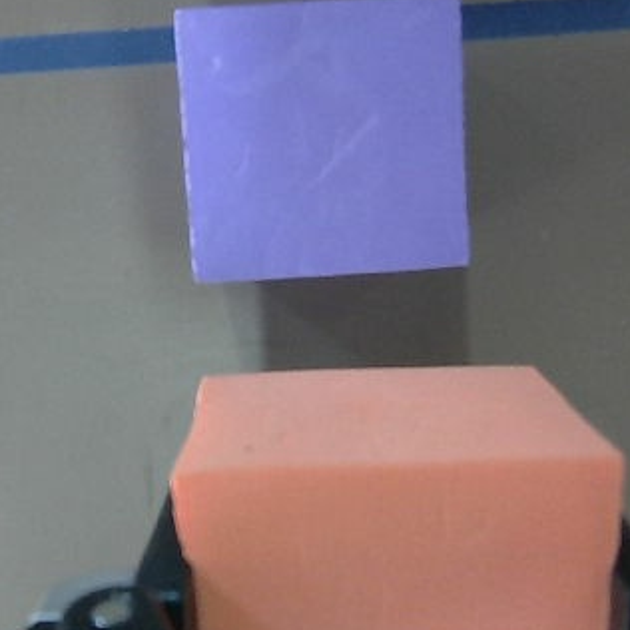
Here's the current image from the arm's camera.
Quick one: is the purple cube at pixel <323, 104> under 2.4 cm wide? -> no
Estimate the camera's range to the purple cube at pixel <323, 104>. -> 20.0 cm
